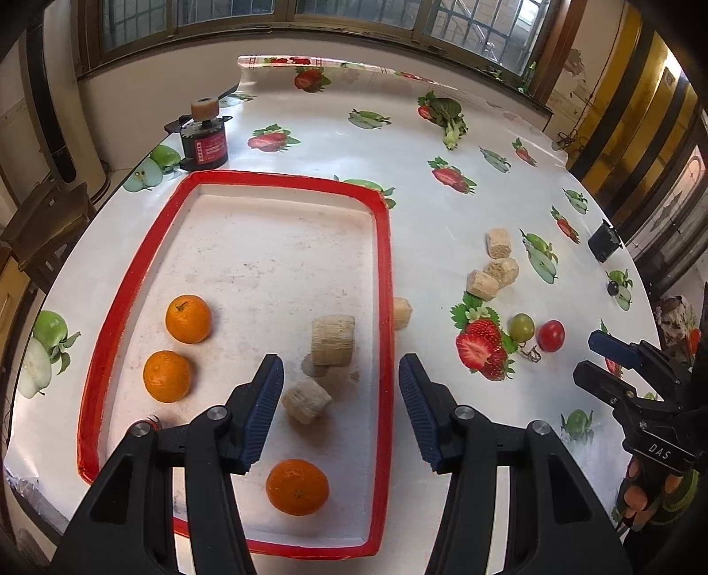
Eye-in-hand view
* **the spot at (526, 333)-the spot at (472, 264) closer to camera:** spot at (526, 333)
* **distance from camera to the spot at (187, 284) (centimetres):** 20.3
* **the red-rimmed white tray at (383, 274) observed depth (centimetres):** 21.3
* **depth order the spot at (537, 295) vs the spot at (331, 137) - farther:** spot at (331, 137)
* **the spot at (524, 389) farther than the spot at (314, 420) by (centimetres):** 3.2
